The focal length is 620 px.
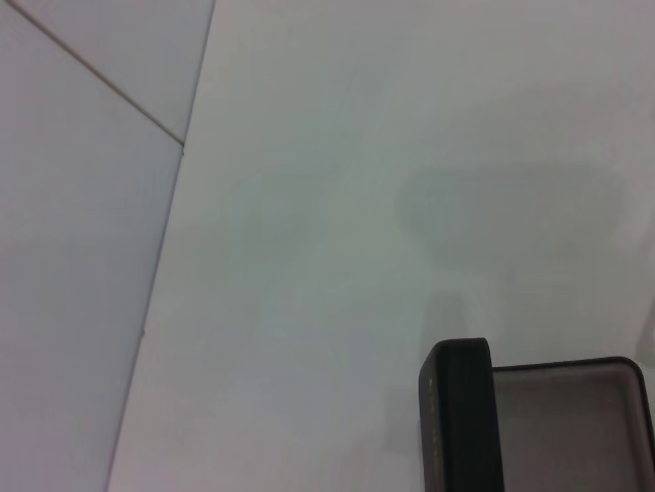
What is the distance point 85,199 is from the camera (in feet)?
1.209

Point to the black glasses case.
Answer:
[459, 424]

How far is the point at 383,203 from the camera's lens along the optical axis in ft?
1.186

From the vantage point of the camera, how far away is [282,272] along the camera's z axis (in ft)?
1.235

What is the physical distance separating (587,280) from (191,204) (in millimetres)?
262

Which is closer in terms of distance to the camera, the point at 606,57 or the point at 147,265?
the point at 606,57

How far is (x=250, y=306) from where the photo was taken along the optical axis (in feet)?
1.240

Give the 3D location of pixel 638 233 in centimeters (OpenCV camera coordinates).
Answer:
(14.5, -0.7, 28.7)

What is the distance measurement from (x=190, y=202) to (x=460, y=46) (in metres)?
0.205

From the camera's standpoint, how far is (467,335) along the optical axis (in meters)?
0.306

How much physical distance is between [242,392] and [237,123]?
196 millimetres

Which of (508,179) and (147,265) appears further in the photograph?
(147,265)

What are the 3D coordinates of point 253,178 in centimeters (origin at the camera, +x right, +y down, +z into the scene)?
(-4.5, -4.7, 42.0)

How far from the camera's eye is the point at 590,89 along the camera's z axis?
1.075 feet

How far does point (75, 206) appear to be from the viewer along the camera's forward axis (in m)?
0.361

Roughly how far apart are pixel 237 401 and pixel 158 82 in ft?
0.742

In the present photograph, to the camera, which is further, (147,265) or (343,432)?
(147,265)

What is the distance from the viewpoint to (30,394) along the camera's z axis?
0.328 m
